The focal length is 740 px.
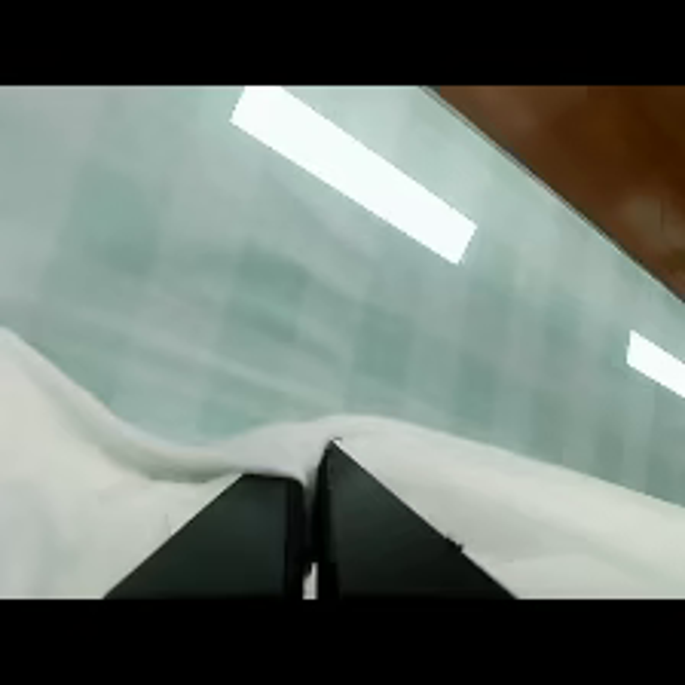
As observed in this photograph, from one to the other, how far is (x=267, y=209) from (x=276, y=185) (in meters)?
0.01

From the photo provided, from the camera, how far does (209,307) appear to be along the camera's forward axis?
1.034ft

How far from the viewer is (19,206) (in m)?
0.27

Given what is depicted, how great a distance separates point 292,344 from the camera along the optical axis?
0.34 meters

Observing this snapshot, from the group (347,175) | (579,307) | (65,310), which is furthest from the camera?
(579,307)

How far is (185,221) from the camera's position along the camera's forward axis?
0.31 metres

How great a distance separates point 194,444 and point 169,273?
0.236 ft

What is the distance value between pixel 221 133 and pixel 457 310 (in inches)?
6.72

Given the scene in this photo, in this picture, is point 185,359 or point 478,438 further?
point 478,438

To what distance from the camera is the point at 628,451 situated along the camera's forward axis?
1.740 feet

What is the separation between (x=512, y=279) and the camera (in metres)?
0.46

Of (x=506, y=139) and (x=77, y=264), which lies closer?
(x=77, y=264)

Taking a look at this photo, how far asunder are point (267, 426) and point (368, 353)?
7.2cm

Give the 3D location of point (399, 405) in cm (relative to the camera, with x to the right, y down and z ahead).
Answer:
(4.2, 2.6, 38.5)

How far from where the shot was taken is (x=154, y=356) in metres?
0.30

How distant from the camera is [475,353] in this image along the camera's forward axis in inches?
16.84

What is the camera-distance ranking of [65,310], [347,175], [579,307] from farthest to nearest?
1. [579,307]
2. [347,175]
3. [65,310]

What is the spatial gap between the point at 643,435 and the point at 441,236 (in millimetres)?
250

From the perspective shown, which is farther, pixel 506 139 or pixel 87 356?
pixel 506 139

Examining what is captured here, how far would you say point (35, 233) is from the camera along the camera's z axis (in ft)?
0.89

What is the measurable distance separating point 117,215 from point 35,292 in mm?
46

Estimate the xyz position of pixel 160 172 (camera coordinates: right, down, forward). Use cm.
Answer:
(-6.6, -7.6, 30.5)

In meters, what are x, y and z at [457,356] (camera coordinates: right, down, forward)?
(0.078, 0.001, 0.417)
